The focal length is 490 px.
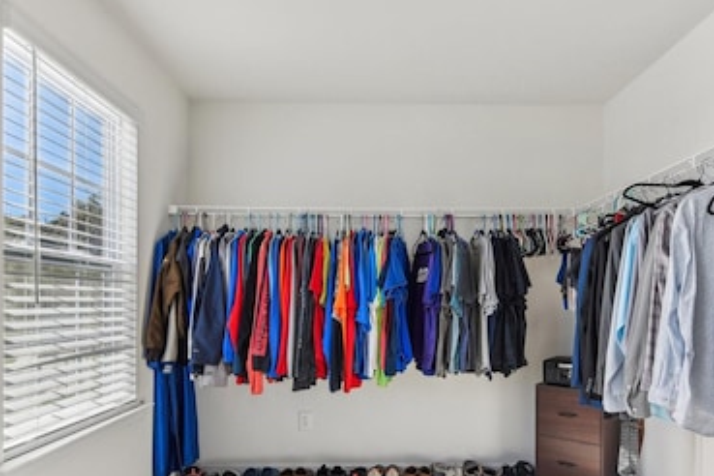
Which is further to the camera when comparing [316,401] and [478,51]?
[316,401]

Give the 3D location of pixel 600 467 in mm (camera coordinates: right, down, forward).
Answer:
(1447, 1361, 2663)

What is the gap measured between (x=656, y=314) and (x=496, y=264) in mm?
1131

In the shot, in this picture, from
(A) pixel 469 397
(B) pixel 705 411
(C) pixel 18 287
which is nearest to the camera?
(B) pixel 705 411

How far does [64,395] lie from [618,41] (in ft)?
10.2

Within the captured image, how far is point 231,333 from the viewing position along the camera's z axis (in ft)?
8.85

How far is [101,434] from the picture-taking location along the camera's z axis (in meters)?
2.22

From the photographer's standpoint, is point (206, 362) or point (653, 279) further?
point (206, 362)

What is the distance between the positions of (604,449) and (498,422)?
0.70 meters

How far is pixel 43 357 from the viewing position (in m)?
1.93

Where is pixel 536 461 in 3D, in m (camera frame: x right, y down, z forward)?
(1.16, 1.44, 2.91)

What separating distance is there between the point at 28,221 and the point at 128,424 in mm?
1173

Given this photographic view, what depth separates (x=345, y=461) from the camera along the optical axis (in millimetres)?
3177

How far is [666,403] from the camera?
5.18 feet

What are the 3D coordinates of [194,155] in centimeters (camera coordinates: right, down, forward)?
(-109, -52, 349)

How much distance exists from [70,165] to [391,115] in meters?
1.99

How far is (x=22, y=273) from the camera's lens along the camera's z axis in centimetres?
186

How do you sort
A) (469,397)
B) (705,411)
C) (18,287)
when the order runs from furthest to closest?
(469,397) → (18,287) → (705,411)

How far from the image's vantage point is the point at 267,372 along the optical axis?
2.68 m

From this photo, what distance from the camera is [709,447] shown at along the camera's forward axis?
6.75ft

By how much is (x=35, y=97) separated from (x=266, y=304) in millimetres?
1350

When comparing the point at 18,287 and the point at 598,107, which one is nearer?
the point at 18,287

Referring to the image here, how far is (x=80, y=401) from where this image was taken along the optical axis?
214cm
